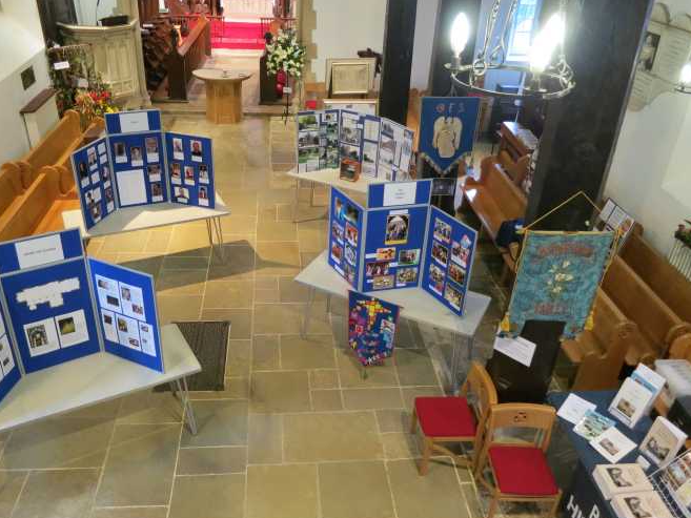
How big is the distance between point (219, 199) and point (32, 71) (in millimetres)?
3708

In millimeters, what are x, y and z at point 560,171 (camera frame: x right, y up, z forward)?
(1426, 581, 4061)

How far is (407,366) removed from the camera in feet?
18.6

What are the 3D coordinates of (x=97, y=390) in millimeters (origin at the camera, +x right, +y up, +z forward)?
(-1721, -911, 4156)

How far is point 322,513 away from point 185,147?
13.3ft

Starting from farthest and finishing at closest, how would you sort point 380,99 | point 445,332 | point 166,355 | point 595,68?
point 380,99 → point 445,332 → point 166,355 → point 595,68

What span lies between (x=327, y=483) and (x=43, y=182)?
16.3ft

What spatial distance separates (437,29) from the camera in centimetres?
773

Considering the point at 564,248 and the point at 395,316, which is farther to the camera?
the point at 395,316

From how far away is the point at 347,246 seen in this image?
540 cm

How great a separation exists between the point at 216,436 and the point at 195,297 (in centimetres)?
202

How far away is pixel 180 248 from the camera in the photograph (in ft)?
24.2

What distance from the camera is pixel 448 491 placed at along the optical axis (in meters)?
4.47

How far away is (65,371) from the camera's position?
4.30 metres

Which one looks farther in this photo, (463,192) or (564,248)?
(463,192)

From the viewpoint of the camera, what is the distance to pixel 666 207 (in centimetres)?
672

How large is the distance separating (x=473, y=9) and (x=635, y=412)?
5379 mm

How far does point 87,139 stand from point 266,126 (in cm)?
374

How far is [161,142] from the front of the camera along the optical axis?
21.5 feet

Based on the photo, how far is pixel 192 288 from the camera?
660 cm

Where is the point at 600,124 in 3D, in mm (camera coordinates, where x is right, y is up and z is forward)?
(1621, 858, 3898)

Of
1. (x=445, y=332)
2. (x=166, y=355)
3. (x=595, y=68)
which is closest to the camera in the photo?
(x=595, y=68)
